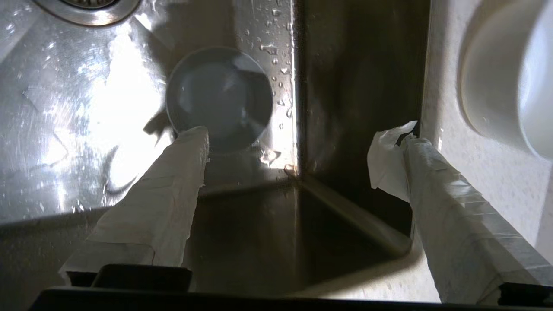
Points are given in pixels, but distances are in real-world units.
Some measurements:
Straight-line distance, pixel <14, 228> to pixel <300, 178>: 356 millimetres.
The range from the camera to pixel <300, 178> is 426 millimetres.
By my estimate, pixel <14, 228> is 314 millimetres from the camera.
